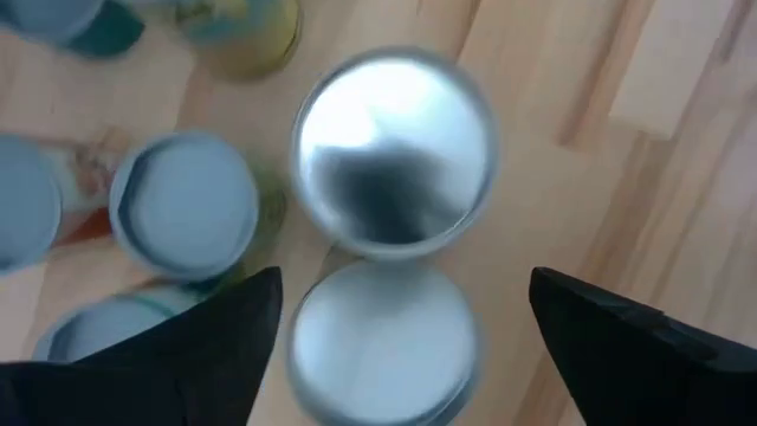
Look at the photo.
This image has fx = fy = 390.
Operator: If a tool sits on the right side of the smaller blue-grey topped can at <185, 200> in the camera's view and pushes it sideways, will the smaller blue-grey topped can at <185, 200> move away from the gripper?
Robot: yes
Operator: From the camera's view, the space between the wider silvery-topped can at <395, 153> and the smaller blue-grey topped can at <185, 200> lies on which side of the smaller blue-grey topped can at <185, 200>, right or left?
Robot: right
